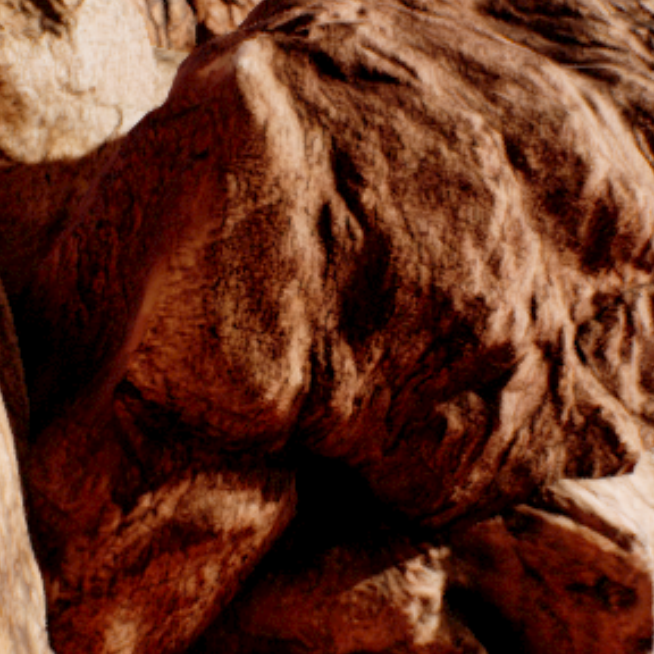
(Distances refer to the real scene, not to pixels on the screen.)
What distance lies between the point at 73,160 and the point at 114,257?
33.3ft

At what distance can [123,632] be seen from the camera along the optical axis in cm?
1006

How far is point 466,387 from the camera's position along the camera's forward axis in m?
11.2

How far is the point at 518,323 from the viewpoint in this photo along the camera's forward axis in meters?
11.1

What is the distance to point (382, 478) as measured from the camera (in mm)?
11344

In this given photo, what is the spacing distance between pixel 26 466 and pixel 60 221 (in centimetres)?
1194

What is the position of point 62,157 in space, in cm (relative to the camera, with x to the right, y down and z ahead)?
(-765, -490, 2040)

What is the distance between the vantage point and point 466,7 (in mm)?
16402

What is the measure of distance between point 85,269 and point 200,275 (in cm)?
337

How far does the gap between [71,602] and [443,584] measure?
17.6ft

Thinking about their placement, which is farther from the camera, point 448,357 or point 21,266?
point 21,266

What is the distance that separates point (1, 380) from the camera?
10242 millimetres

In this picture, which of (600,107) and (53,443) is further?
(600,107)

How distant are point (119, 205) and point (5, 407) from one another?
4.05 metres

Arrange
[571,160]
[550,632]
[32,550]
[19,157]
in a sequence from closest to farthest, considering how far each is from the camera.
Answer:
[32,550] → [550,632] → [571,160] → [19,157]

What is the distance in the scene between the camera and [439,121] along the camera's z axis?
1182 cm

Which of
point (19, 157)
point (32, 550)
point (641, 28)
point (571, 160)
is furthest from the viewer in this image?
point (19, 157)

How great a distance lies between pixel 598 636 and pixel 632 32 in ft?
42.0

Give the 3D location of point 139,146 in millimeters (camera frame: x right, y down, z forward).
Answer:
(-3171, -3057, 11983)

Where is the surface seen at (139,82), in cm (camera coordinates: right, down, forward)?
(-594, -774, 2239)

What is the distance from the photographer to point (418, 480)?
1120 cm

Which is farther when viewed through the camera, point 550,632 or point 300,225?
point 550,632

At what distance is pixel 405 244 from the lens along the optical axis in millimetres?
10691
